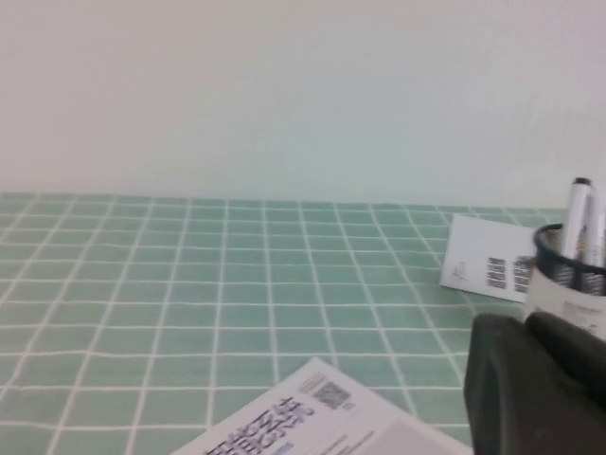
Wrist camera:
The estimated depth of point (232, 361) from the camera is 45.3 cm.
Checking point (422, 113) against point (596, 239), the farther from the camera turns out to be point (422, 113).
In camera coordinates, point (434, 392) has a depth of 42.8 cm.
